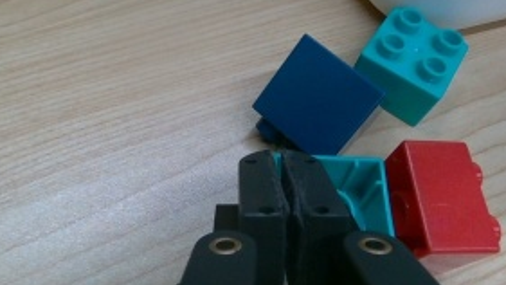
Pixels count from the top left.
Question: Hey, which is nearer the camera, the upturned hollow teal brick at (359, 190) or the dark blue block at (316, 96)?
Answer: the upturned hollow teal brick

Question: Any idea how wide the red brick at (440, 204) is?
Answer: ~0.023m

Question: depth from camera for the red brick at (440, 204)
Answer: ~0.100m

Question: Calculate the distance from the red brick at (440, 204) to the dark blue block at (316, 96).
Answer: ~0.047m

